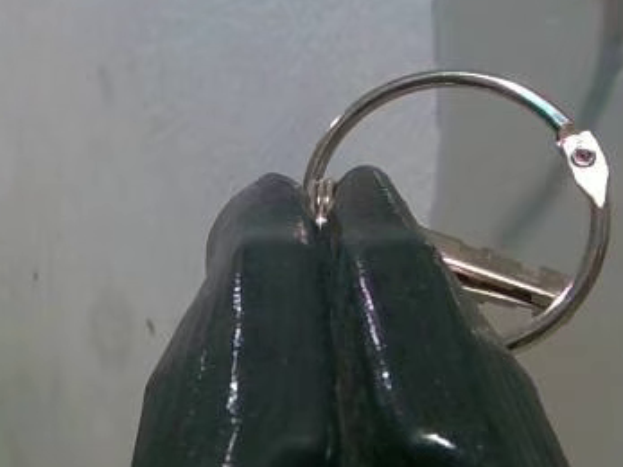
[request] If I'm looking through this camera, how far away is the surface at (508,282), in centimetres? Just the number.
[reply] 12
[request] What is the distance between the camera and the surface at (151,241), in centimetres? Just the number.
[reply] 32
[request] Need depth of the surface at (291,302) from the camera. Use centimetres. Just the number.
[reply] 7
